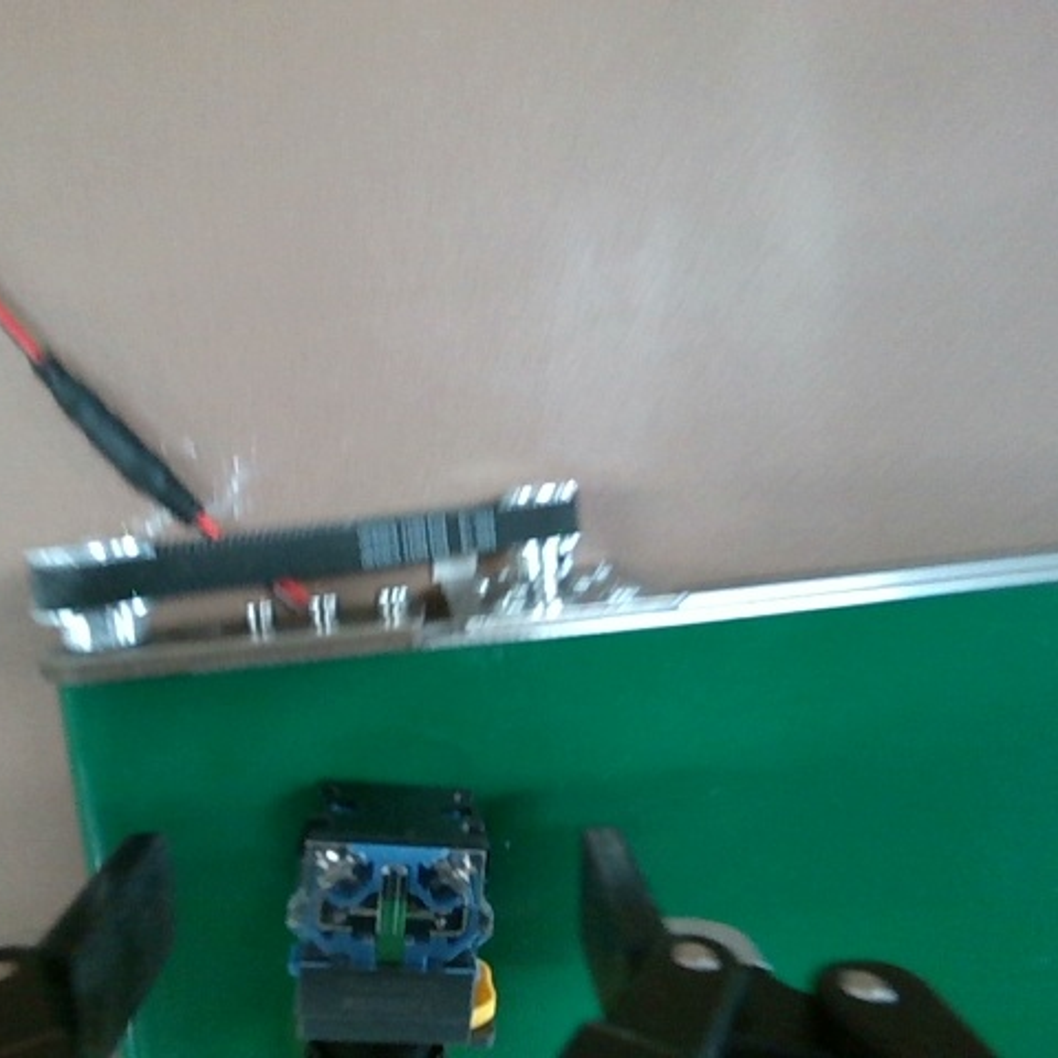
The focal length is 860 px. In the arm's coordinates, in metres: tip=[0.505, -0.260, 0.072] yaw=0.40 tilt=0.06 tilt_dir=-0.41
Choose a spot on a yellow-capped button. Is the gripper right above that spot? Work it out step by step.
Yellow-capped button: at (391, 904)
Spot straight below the gripper: (376, 861)
Gap right in the picture ~ 0.003 m
Gap up in the picture ~ -0.006 m
Picture right, in the arm's axes = (cos(yaw), sin(yaw)) = (cos(0.40), sin(0.40)) = (0.921, 0.389)
Picture up, in the arm's axes = (-sin(yaw), cos(yaw)) = (-0.389, 0.921)
Move = gap right * picture right + gap up * picture up = 0.003 * (0.921, 0.389) + (-0.006) * (-0.389, 0.921) = (0.005, -0.004) m
Goal = tip + move = (0.505, -0.260) + (0.005, -0.004) = (0.510, -0.264) m
Length of the move = sqrt(0.005**2 + (-0.004)**2) = 0.006 m
Lined up (within 0.02 m)? 0.006 < 0.02, so yes
